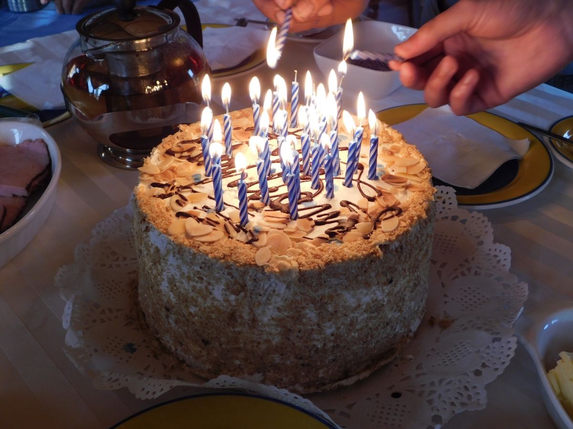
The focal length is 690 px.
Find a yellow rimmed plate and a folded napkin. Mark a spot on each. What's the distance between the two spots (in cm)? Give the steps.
Yellow rimmed plate: pixel (526, 171), depth ≈ 70.7 cm
Folded napkin: pixel (460, 146), depth ≈ 73.3 cm
Gap in the image plane ≈ 6.7 cm
Depth gap = 73.3 - 70.7 = 2.6 cm
Straight-line distance = √(gap in the image plane² + depth gap²) = √(6.7² + 2.6²) = 7.2 cm
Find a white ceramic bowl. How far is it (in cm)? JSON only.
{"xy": [370, 43], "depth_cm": 91.2}
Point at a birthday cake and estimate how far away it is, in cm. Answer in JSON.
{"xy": [284, 261], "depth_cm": 49.8}
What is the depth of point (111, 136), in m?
0.726
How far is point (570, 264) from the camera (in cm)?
63.1
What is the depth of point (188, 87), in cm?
71.9
